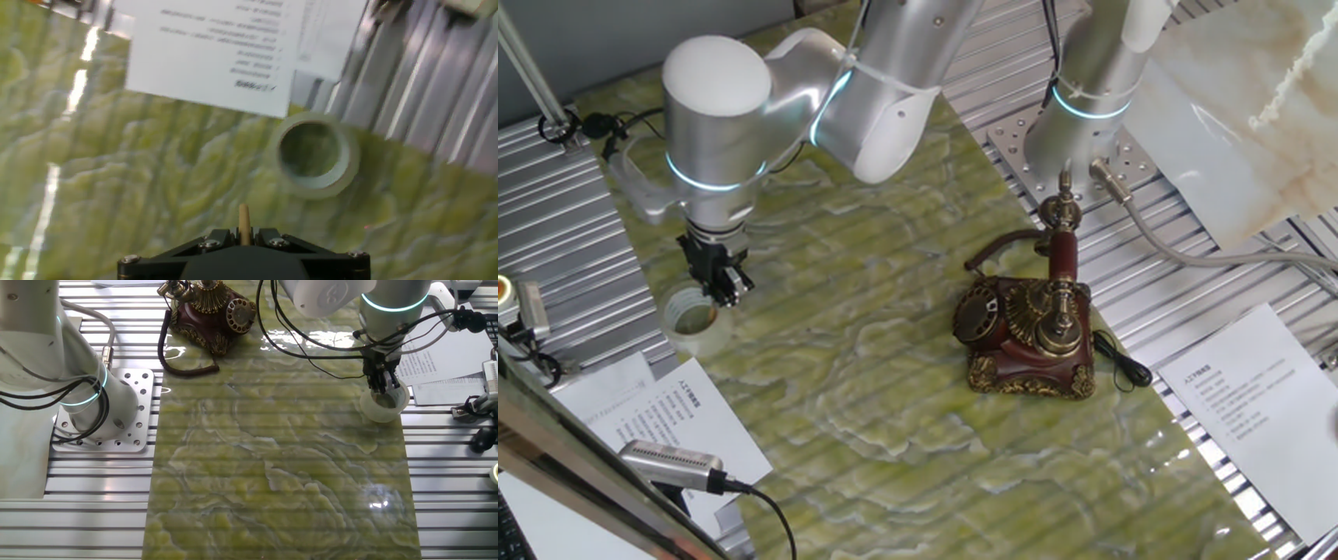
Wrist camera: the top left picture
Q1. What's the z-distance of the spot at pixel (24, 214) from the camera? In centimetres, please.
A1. The spot at pixel (24, 214) sits about 49.8 cm away.

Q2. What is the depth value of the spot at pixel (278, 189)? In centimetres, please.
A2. About 45.5 cm from the camera.

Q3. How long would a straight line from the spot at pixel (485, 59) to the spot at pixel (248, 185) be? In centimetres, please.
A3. My estimate is 32.1 cm.

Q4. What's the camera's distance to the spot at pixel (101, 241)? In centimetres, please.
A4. Roughly 48.9 cm.

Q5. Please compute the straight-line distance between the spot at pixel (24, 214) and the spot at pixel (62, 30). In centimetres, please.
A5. 26.1 cm

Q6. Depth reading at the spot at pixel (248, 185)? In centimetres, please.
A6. The spot at pixel (248, 185) sits about 45.9 cm away.

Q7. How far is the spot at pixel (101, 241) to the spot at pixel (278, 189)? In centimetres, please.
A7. Approximately 25.6 cm.

